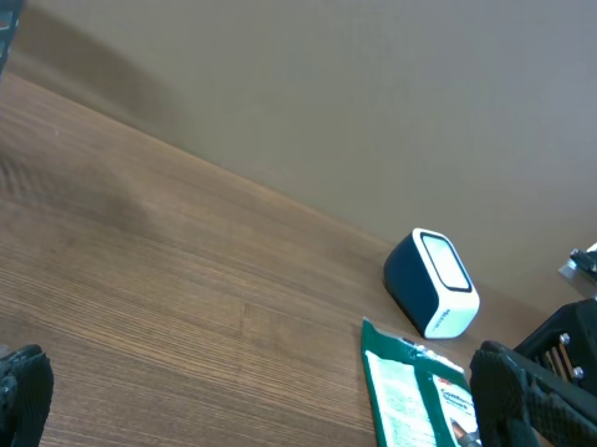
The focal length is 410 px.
So which is further, the pack at (412,391) or pixel (157,179)?
Pixel (157,179).

what is distance between pixel (531,26) and the pack at (412,391)
(Unit: inches) Roughly is fine.
19 inches.

In this picture, how far from the camera is pixel (428,316) in inches? Roughly is fine.
19 inches.

